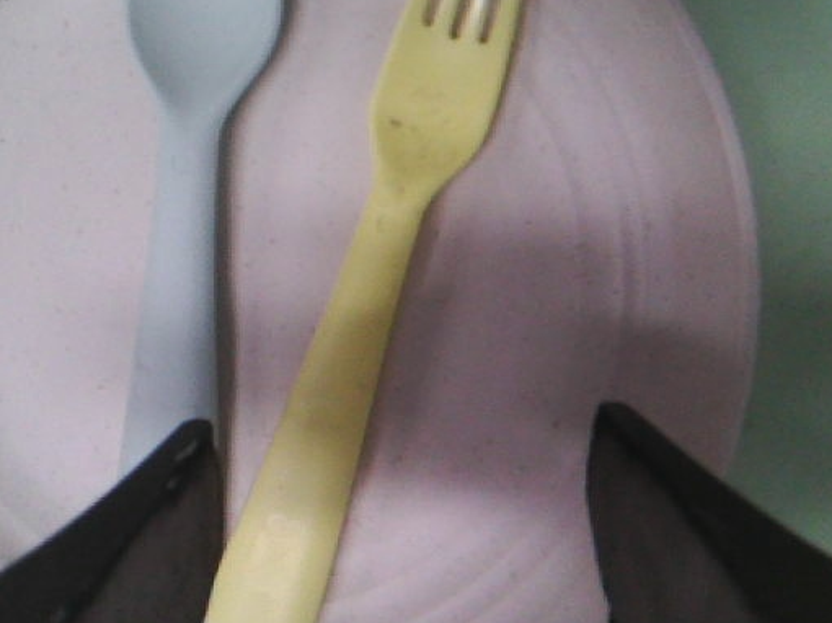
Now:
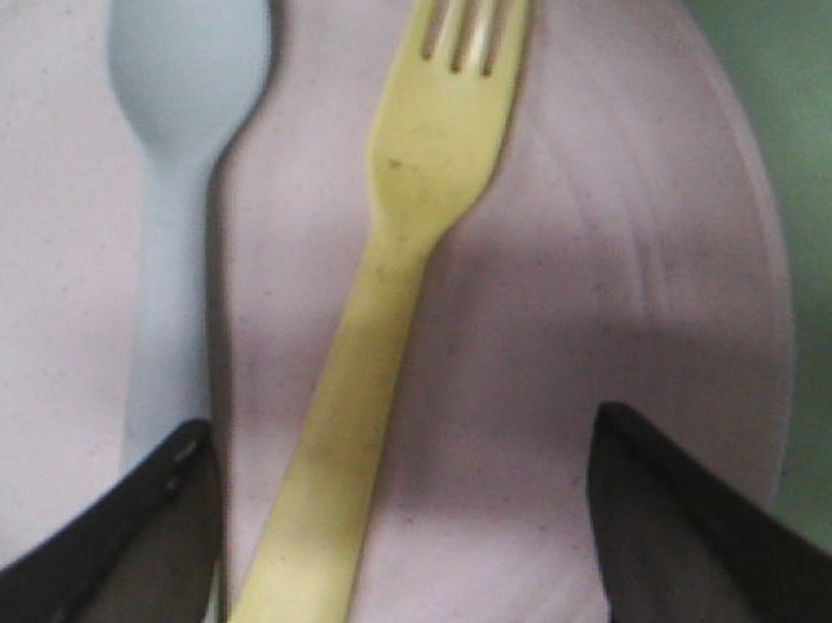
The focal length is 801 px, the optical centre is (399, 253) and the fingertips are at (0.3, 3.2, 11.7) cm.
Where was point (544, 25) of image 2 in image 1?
out of view
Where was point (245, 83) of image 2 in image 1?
[258, 39]
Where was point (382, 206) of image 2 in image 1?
[383, 161]
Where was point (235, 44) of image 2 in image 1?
[249, 1]
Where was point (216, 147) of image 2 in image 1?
[229, 99]
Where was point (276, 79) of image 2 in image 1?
[287, 38]
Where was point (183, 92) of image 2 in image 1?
[199, 45]
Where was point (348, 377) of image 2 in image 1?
[345, 323]
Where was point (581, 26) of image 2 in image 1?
out of view
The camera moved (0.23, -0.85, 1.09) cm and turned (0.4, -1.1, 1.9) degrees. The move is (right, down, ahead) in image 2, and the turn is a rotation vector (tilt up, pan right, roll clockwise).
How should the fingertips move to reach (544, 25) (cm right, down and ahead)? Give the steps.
Same point in image 1: out of view, so can't triangulate
Depth by eye ≈ 15.1 cm
Right of the camera = (x - centre x) * depth / focal length = (544 - 399) * 15.1 / 801 = 2.7 cm
Down from the camera = (y - centre y) * depth / focal length = (25 - 253) * 15.1 / 801 = -4.3 cm
From the fingertips = (right, down, depth) - fingertips = (2.7, -4.3, 15.1) - (0.3, 3.2, 11.7) = (2.4, -7.5, 3.4) cm
Would the fingertips close on that exact spot? no
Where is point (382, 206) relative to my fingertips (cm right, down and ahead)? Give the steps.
Same point in image 1: (383, 161)
Lens distortion: small
Without the rotation = (383, 161) rotated by (-0.4, 1.1, -1.9) degrees = (395, 167)
Disparity in y = 167 - 206 = -39 px
Pixels from centre = 167 - 253 = -86 px
Depth = (focal length * move down - pixels from centre * move ahead) / disparity = (801 * (-0.85) - (-86) * 1.09) / (-39) = (-680.85 - (-93.74)) / (-39) = -587.11 / (-39) = 15.1 cm
Right of the camera = (x - centre x) * depth / focal length = (382 - 399) * 15.1 / 801 = -0.3 cm
Down from the camera = (y - centre y) * depth / focal length = (206 - 253) * 15.1 / 801 = -0.9 cm
From the fingertips = (right, down, depth) - fingertips = (-0.3, -0.9, 15.1) - (0.3, 3.2, 11.7) = (-0.6, -4.1, 3.4) cm
Would the fingertips close on that exact spot? no
